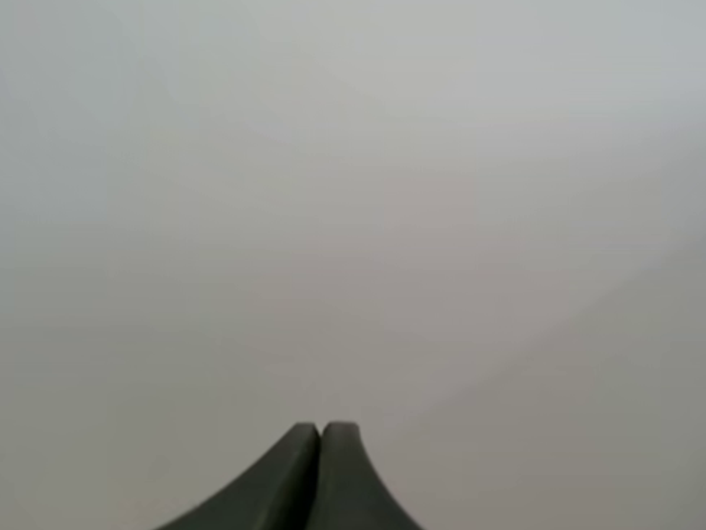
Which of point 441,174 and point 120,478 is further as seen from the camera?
point 120,478

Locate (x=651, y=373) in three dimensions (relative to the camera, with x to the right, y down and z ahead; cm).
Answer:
(24.9, 9.0, 44.6)

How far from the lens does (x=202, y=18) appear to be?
0.435 meters

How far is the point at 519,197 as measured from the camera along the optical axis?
0.434m

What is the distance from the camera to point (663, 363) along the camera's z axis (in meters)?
0.444

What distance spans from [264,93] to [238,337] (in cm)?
19.5

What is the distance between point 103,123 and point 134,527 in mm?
352

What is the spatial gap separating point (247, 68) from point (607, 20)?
0.272m

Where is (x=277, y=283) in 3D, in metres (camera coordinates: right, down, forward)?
(-0.060, 0.016, 0.458)

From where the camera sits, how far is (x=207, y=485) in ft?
1.611

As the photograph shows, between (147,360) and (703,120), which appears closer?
(703,120)

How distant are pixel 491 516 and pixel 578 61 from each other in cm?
38.3

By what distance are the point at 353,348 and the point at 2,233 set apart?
29.9 cm

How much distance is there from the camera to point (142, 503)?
500mm

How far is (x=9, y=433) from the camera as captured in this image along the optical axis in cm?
49.8

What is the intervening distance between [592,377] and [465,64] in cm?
27.2

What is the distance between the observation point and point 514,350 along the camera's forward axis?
45.2 cm

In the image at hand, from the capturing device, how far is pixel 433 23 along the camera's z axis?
0.424m

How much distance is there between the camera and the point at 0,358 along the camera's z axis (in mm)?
486

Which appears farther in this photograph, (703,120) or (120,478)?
(120,478)

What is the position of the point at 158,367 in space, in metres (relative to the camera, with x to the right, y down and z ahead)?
(-0.163, 0.087, 0.476)
